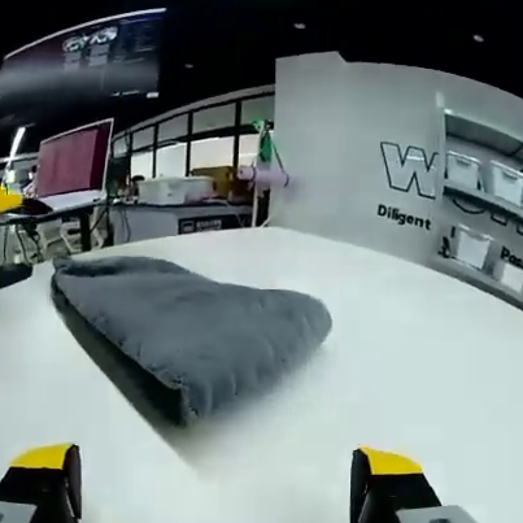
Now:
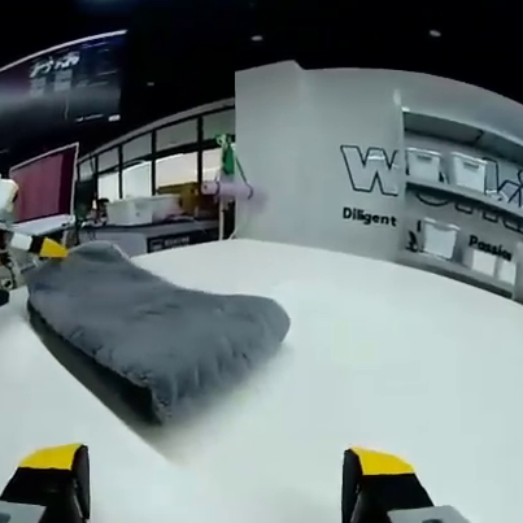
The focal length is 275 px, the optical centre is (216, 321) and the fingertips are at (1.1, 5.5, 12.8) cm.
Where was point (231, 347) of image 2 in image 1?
[273, 350]
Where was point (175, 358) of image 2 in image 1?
[210, 361]
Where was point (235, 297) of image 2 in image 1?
[274, 292]
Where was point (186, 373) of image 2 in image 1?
[221, 379]
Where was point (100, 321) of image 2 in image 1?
[128, 307]
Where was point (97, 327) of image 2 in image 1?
[125, 316]
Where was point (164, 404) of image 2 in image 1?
[195, 411]
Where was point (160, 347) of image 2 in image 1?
[193, 342]
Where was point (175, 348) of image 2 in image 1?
[209, 345]
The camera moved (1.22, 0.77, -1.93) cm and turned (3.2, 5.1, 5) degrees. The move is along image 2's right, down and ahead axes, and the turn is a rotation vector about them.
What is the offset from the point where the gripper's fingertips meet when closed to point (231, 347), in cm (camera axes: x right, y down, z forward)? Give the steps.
Same point in image 1: (273, 350)
Lens distortion: too large to triangulate
Depth by eye ≈ 21.3 cm
Right of the camera = (x − centre x) × depth ÷ focal length = (231 − 216) × 21.3 ÷ 275 = 1.2 cm
Down from the camera = (y − centre y) × depth ÷ focal length = (347 − 321) × 21.3 ÷ 275 = 2.0 cm
Offset = (right, down, depth) − fingertips = (1.2, 2.0, 21.3) − (1.1, 5.5, 12.8) = (0.1, -3.5, 8.5) cm
Is that point where the fingertips would close? no
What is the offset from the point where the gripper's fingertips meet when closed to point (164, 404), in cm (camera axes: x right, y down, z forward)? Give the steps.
Same point in image 1: (195, 411)
Lens distortion: small
Without the rotation = (195, 411) rotated by (-3.2, -5.1, -5) degrees = (178, 432)
Parallax in y = 432 − 404 = 28 px
Pixels from centre = 432 − 321 = 111 px
Depth = (focal length × move down − pixels from centre × move ahead) ÷ parallax = (275 × 0.77 − 111 × (-1.93)) ÷ 28 = (211.75 − (-214.23)) ÷ 28 = 425.98 ÷ 28 = 15.2 cm
Right of the camera ≈ -3.0 cm
Down from the camera ≈ 4.8 cm
Offset = (right, down, depth) − fingertips = (-3.0, 4.8, 15.2) − (1.1, 5.5, 12.8) = (-4.1, -0.7, 2.4) cm
Is that point where the fingertips would close? no
